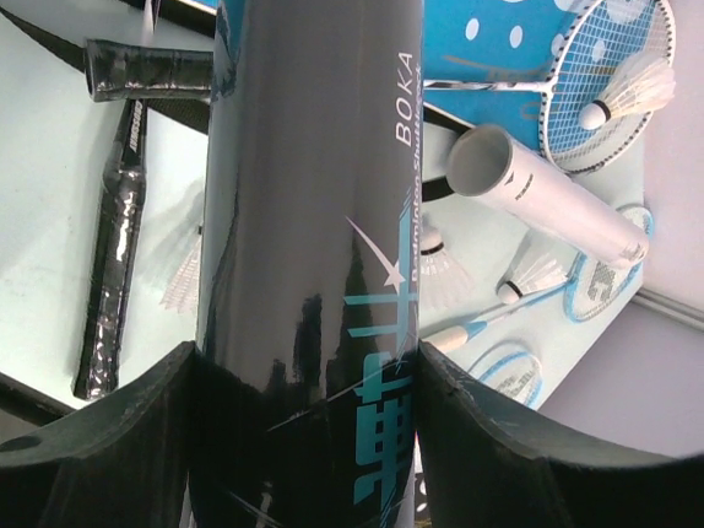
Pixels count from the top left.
Counting items across the picture from one side, which side, right or left, should you count from for the white tube at (492, 168) to be counted after the black racket handle at (122, 70)?
(A) right
(B) left
Answer: (B)
If a robot used the black racket handle at (122, 70)'s position as its estimate of where the white tube at (492, 168) is, which way would that estimate be off in the image, right or left?
(A) right
(B) left
Answer: (B)
Which direction should the black tube at (302, 486) be pushed, toward the camera or away from the camera, so it ends up the same distance from the lens as the white tube at (492, 168)?
(A) toward the camera
(B) away from the camera
Answer: (B)
